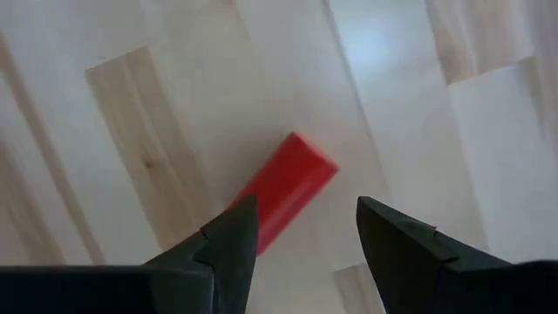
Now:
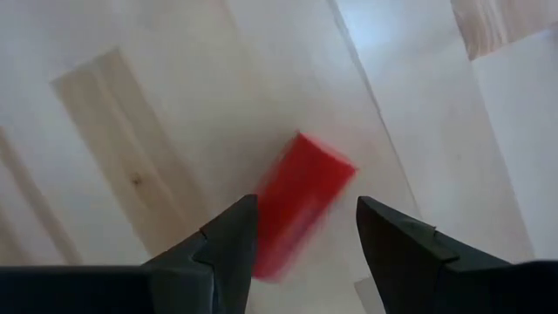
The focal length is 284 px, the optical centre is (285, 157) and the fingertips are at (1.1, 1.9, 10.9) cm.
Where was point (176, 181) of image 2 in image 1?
[184, 168]
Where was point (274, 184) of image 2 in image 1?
[267, 177]
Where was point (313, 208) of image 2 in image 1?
[299, 201]
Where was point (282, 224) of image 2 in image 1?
[272, 210]
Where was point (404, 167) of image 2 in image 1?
[381, 169]
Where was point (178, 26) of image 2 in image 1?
[199, 31]
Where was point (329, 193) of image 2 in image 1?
[313, 186]
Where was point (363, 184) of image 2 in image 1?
[343, 182]
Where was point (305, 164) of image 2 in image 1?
[296, 161]
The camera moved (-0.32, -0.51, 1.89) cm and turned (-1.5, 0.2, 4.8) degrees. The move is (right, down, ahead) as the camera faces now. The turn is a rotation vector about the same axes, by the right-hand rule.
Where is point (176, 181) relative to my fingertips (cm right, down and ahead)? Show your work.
Same point in image 1: (184, 168)
Lens distortion: small
Without the rotation = (184, 168) rotated by (1.5, -0.2, -4.8) degrees = (184, 169)
Disparity in y = 169 − 181 = -12 px
Pixels from centre = 169 − 157 = 12 px
Depth = (focal length × move down − pixels from centre × move ahead) ÷ disparity = (284 × (-0.51) − 12 × 1.89) ÷ (-12) = (-144.84 − 22.68) ÷ (-12) = -167.52 ÷ (-12) = 14.0 cm
Right of the camera = (x − centre x) × depth ÷ focal length = (176 − 285) × 14.0 ÷ 284 = -5.4 cm
Down from the camera = (y − centre y) × depth ÷ focal length = (181 − 157) × 14.0 ÷ 284 = 1.2 cm
From the fingertips = (right, down, depth) − fingertips = (-5.4, 1.2, 14.0) − (1.1, 1.9, 10.9) = (-6.5, -0.7, 3.1) cm
Between the fingers? no
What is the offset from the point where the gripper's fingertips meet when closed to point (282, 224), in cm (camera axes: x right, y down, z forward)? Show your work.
Same point in image 1: (272, 210)
Lens distortion: small
Without the rotation = (272, 210) rotated by (1.5, -0.2, -4.8) degrees = (275, 203)
Disparity in y = 203 − 224 = -21 px
Pixels from centre = 203 − 157 = 46 px
Depth = (focal length × move down − pixels from centre × move ahead) ÷ disparity = (284 × (-0.51) − 46 × 1.89) ÷ (-21) = (-144.84 − 86.94) ÷ (-21) = -231.78 ÷ (-21) = 11.0 cm
Right of the camera = (x − centre x) × depth ÷ focal length = (282 − 285) × 11.0 ÷ 284 = -0.1 cm
Down from the camera = (y − centre y) × depth ÷ focal length = (224 − 157) × 11.0 ÷ 284 = 2.6 cm
From the fingertips = (right, down, depth) − fingertips = (-0.1, 2.6, 11.0) − (1.1, 1.9, 10.9) = (-1.2, 0.7, 0.1) cm
Between the fingers? yes
